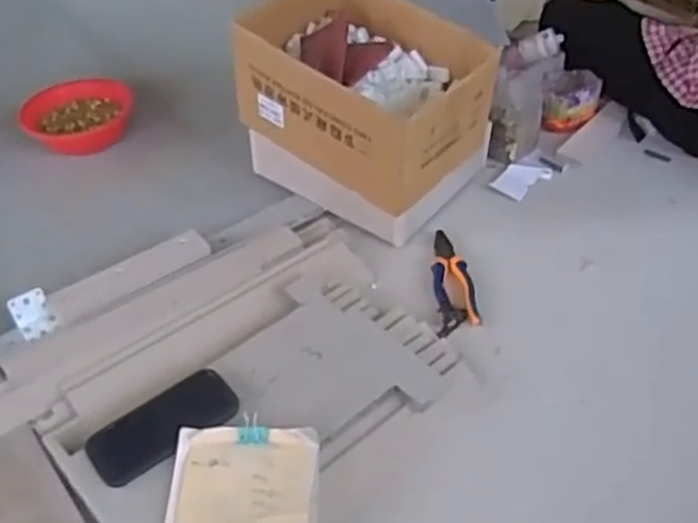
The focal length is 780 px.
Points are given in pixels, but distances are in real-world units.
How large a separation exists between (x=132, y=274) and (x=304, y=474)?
1.413 feet

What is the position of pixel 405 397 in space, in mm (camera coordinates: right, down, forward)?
(69, 165, 941)

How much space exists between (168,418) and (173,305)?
205mm

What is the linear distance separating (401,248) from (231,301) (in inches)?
10.85

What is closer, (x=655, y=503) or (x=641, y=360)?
(x=655, y=503)

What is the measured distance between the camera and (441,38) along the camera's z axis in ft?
3.76

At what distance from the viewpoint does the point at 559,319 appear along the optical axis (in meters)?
1.08

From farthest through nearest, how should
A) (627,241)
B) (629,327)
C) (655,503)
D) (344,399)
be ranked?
(627,241) > (629,327) > (344,399) > (655,503)

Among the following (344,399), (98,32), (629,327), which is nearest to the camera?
(344,399)

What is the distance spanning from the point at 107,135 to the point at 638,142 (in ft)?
3.14

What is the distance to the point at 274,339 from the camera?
1016 millimetres

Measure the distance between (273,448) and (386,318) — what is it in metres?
0.25

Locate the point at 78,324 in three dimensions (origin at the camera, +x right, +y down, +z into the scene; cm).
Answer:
(-37.1, 8.7, 109.0)

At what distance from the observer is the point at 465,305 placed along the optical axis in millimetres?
1083

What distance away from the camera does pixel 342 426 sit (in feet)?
2.97

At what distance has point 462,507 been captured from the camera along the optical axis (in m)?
0.83

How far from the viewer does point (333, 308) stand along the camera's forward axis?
3.480 feet

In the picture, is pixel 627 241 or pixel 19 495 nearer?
pixel 19 495

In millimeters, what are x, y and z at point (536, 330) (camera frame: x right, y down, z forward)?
(261, 96, 1067)

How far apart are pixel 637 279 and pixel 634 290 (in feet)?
0.07

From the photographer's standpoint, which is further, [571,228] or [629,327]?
[571,228]

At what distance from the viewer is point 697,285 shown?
109.8 cm

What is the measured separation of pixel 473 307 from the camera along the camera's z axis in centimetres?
108.4
